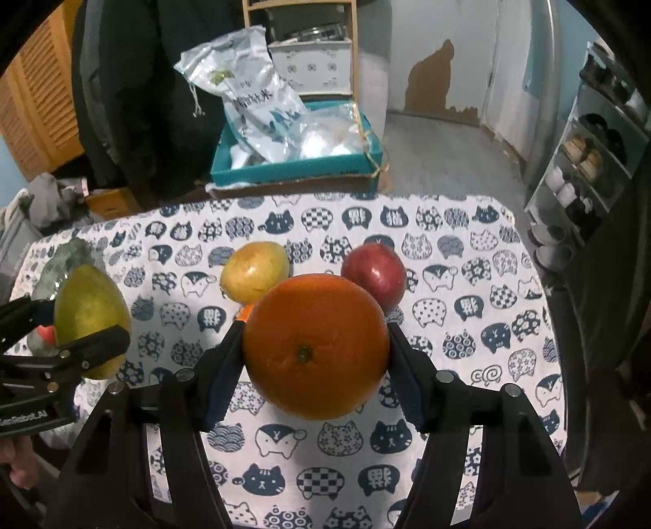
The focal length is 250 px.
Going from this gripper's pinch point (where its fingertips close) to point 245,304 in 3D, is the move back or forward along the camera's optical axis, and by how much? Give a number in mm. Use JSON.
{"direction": "forward", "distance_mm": 123}

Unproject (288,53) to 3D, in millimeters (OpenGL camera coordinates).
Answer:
(-70, 556, -491)

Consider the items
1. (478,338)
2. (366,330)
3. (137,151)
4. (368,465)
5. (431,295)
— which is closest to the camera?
(366,330)

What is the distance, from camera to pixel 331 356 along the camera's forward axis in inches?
3.27

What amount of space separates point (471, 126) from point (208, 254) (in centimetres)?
182.9

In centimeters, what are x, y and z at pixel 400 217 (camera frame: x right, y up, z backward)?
(11.6, 6.1, -32.1)

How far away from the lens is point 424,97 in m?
1.228

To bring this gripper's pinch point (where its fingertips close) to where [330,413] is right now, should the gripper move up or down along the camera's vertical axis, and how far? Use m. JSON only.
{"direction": "down", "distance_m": 0.023}

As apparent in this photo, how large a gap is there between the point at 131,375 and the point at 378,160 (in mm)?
546

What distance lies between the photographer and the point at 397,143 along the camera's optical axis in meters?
1.135

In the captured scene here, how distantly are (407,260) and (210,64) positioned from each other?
52.1 cm

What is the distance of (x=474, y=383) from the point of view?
207 mm

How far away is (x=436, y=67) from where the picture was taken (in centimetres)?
103.5

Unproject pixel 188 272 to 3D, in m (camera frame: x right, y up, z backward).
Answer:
(-0.168, -0.012, -0.306)

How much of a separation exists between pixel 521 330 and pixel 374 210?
0.817 feet

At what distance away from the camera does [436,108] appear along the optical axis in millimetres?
1279

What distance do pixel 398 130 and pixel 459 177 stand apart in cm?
47.7

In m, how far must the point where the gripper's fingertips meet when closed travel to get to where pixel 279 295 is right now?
0.041

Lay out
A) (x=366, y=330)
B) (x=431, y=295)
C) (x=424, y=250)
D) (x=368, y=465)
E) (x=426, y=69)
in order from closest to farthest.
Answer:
(x=366, y=330) → (x=368, y=465) → (x=431, y=295) → (x=424, y=250) → (x=426, y=69)

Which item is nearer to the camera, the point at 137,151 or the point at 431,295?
the point at 431,295

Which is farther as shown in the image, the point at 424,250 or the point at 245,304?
the point at 424,250

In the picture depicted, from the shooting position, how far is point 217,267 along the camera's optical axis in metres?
0.312

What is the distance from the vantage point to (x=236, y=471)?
0.168 m

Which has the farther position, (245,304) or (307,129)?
(307,129)

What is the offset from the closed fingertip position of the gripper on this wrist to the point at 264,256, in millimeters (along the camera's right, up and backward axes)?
(-51, 43, -119)

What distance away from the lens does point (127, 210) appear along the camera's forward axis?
2.589 feet

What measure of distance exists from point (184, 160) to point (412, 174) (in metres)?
0.889
